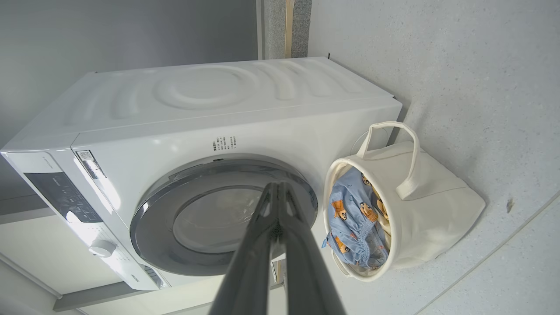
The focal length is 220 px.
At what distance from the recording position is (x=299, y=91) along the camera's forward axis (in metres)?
0.536

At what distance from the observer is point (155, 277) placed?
0.678m

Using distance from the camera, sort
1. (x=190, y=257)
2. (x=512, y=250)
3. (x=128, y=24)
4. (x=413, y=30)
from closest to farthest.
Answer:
(x=512, y=250), (x=413, y=30), (x=190, y=257), (x=128, y=24)

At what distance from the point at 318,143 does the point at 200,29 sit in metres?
0.959

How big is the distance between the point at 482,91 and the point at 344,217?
0.358 m

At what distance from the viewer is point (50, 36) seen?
0.870m

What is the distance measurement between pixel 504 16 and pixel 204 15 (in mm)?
1138

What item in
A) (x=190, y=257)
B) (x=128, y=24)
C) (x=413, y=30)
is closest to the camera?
(x=413, y=30)

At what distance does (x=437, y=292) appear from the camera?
522mm

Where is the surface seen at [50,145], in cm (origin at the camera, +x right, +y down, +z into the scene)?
(-40.1, -2.3, 36.6)

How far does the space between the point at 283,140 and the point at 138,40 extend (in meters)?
1.007

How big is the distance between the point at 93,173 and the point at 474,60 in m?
0.750

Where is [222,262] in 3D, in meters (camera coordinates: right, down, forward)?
(-0.179, 0.342, 0.702)

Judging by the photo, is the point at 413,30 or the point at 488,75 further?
the point at 413,30

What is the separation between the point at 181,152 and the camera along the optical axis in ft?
1.445

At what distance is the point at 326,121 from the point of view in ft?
1.613

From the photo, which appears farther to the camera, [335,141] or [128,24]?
[128,24]

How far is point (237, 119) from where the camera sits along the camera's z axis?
44.4 cm

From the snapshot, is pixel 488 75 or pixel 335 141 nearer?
pixel 488 75

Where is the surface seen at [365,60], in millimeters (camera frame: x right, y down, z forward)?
(274, -304, 665)

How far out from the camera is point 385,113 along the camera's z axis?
1.726 feet

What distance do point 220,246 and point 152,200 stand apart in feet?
1.073

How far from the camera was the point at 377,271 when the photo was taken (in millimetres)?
443
